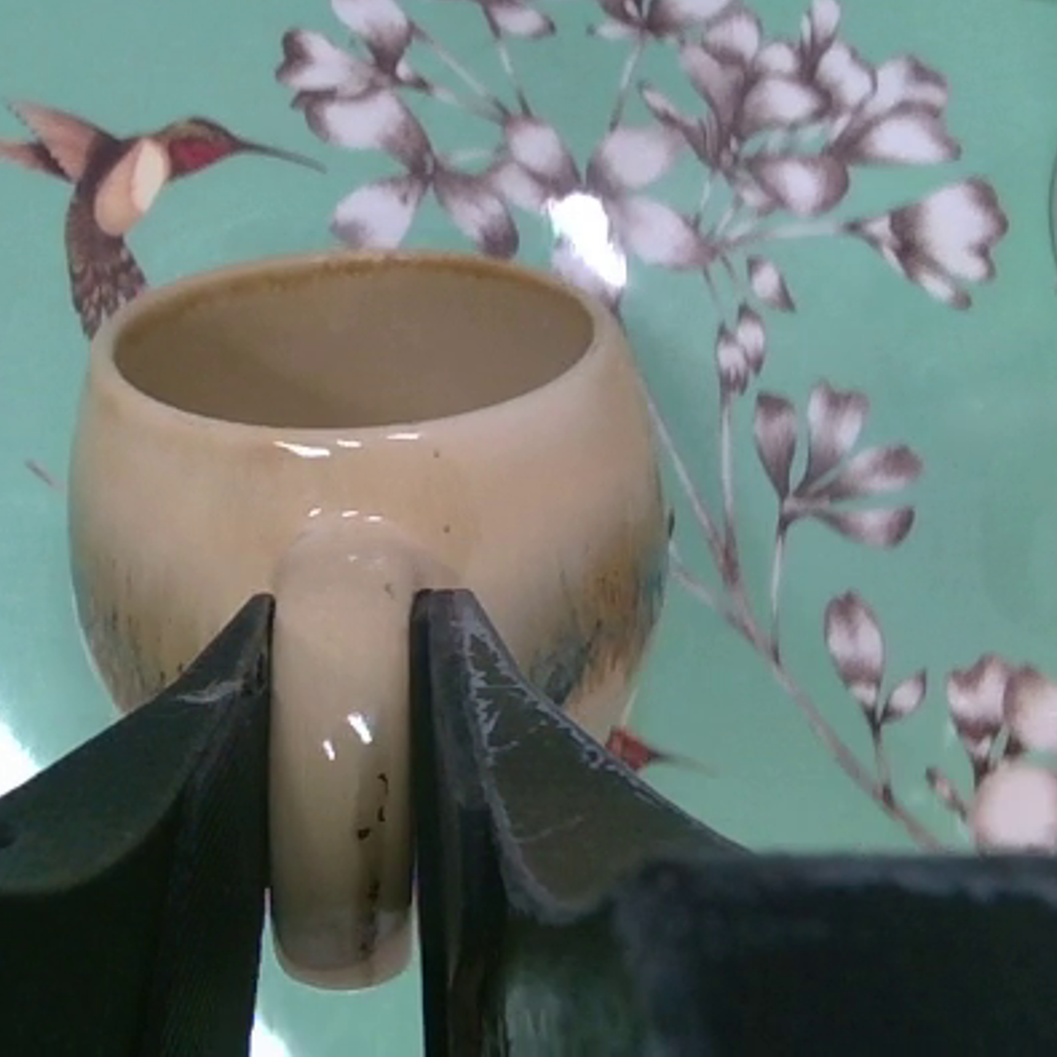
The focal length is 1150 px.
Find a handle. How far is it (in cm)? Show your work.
Location: (351, 573)
Endpoints: (316, 983), (369, 520)
Size in the image = sqrt((369 - 316)**2 + (983 - 520)**2) = 466 px
Actual size ~ 5.1 cm
Depth = focal length * actual size / size in the image = 1150 * 5.1 / 466 = 12.6 cm
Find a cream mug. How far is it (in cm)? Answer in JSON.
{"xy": [274, 496], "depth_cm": 14.5}
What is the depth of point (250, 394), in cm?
21.6
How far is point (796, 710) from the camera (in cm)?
25.5
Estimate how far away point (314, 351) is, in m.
0.22
